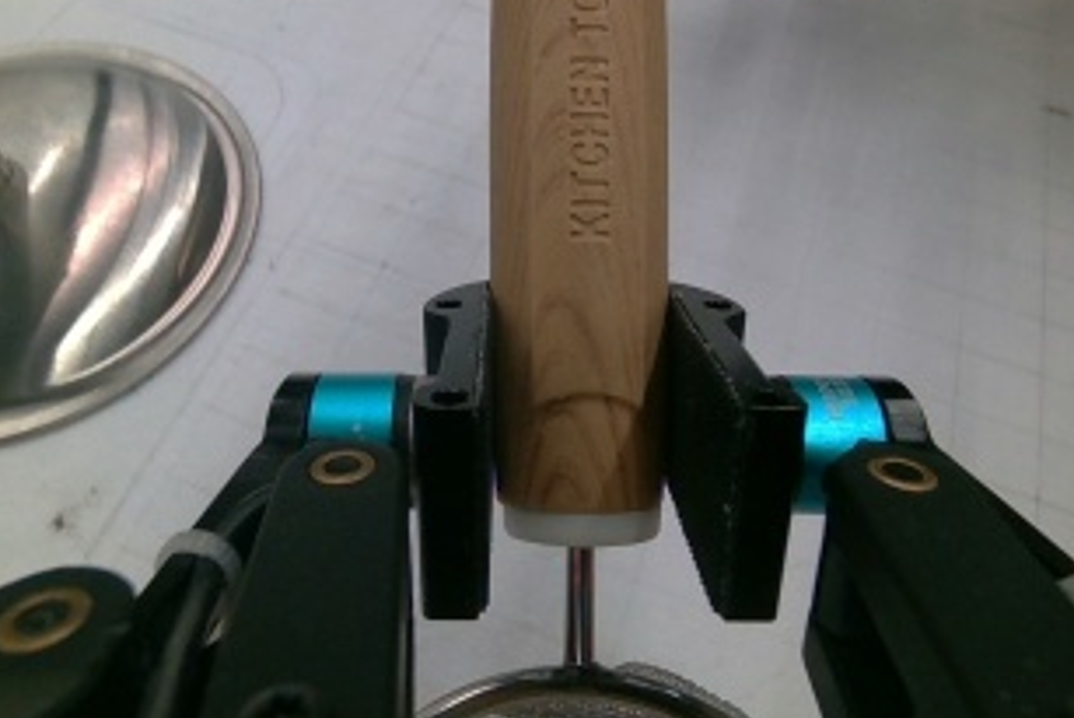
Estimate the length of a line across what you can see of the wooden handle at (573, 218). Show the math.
Actual size ≈ 2.0 cm
Endpoints: (491, 218), (666, 218)
Size in pixels = 666 - 491 = 175 px
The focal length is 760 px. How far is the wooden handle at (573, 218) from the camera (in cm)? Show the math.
Depth = focal length × actual size / size in pixels = 760 × 2.0 / 175 = 8.7 cm
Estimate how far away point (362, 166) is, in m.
0.248
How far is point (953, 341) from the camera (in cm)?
22.6
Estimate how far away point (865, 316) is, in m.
0.229
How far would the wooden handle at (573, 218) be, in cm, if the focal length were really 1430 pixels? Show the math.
Depth = focal length × actual size / size in pixels = 1430 × 2.0 / 175 = 16.3 cm
